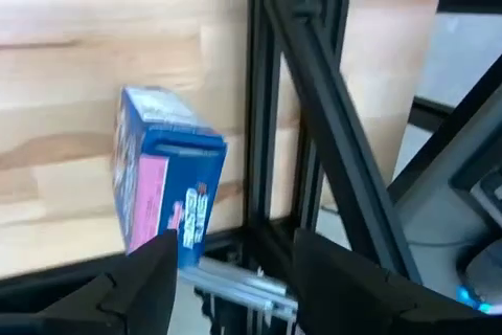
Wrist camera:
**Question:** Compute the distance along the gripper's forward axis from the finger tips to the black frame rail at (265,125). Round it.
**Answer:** Approximately 0.19 m.

